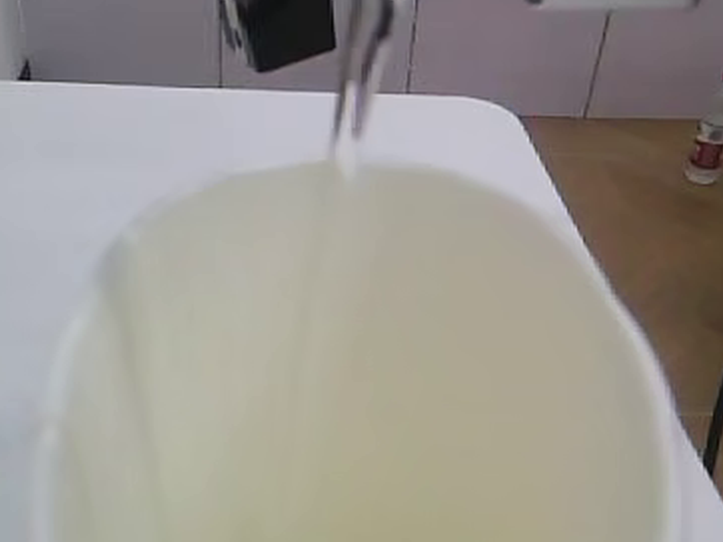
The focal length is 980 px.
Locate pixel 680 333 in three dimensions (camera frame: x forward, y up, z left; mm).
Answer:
(1671, -105, -534)

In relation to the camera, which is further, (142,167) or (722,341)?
(722,341)

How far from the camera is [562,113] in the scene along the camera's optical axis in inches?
92.98

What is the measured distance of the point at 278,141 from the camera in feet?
1.541

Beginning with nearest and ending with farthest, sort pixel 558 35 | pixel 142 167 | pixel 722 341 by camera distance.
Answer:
pixel 142 167
pixel 722 341
pixel 558 35

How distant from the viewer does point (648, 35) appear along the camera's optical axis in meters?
2.283

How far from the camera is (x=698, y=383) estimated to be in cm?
156.0

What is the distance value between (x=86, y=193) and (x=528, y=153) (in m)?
0.201

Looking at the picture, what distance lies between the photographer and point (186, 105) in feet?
1.615

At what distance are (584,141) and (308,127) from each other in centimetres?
188.1

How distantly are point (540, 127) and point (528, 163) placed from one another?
6.320 ft

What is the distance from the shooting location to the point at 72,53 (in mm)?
2045

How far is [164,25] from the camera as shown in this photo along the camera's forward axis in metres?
2.039

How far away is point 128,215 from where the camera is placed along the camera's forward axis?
401 millimetres

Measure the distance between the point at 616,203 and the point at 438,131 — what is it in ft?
5.353

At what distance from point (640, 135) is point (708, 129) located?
6.42 inches

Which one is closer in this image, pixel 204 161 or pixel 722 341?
pixel 204 161

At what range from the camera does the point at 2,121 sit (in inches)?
18.16

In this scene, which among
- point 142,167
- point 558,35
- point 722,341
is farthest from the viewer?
point 558,35

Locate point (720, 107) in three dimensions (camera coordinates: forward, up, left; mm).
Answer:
(2251, 363, -797)

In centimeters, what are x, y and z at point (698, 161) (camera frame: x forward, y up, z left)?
(220.3, 23.9, -73.6)

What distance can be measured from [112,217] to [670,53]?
6.996 ft
